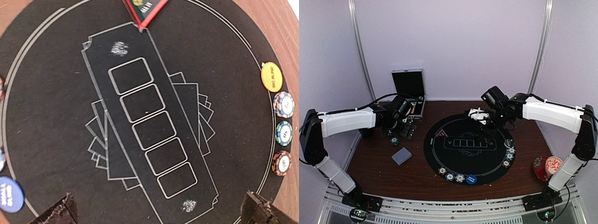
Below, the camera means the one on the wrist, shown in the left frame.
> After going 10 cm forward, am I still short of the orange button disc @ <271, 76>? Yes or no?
yes
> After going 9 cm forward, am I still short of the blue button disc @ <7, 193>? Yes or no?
no
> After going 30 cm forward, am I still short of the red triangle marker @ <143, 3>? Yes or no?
no
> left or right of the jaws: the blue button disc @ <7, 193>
left
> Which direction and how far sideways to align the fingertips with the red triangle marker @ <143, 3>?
left by 2.3 cm
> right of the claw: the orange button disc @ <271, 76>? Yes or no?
yes
